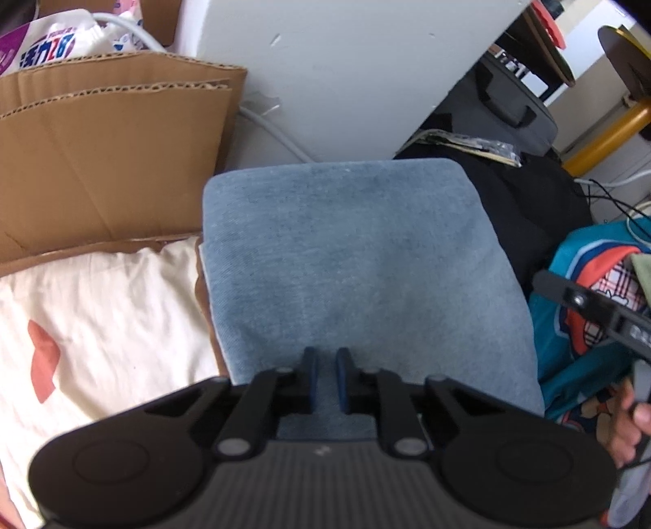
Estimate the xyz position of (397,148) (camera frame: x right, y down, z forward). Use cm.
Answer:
(7.9, -14.1, 28.6)

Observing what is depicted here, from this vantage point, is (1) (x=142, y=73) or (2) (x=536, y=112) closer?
(1) (x=142, y=73)

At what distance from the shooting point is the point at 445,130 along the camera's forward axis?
403 millimetres

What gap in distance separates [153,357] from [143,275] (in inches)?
2.96

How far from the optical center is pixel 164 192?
0.223 meters

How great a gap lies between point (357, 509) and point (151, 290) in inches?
10.20

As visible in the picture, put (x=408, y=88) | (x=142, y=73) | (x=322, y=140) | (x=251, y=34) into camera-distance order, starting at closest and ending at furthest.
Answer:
1. (x=142, y=73)
2. (x=251, y=34)
3. (x=408, y=88)
4. (x=322, y=140)

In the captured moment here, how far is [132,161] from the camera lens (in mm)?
176

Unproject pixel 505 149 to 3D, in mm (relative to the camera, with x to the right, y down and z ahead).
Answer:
(296, -216, 383)

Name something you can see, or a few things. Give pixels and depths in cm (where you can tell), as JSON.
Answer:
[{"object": "cream cloth", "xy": [102, 318], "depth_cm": 21.8}, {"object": "denim", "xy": [358, 265]}, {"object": "black garment", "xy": [529, 204], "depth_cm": 34.0}, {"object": "white panel", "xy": [350, 73], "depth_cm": 20.2}]

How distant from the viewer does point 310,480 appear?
0.047 meters

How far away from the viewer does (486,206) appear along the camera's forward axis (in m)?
0.331

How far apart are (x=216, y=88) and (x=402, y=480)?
199mm

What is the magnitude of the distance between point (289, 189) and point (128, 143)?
0.121 m

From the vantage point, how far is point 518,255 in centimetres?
29.2

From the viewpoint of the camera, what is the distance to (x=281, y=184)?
177mm

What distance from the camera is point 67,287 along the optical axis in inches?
8.25

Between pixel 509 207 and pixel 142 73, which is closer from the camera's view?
pixel 142 73
